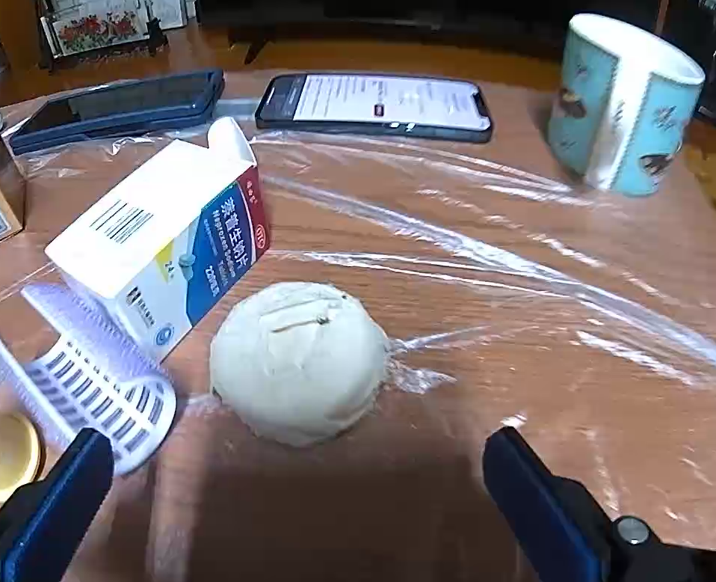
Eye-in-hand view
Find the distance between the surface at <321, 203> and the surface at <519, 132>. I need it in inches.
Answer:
5.6
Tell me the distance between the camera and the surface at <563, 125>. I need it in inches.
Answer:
9.3
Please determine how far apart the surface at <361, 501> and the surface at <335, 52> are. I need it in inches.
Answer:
45.1
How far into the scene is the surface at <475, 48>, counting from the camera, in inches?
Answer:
43.4
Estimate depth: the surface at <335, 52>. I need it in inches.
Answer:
41.8
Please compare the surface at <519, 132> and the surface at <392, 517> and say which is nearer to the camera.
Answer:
surface at <392, 517>
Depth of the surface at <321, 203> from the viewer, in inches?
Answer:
8.7
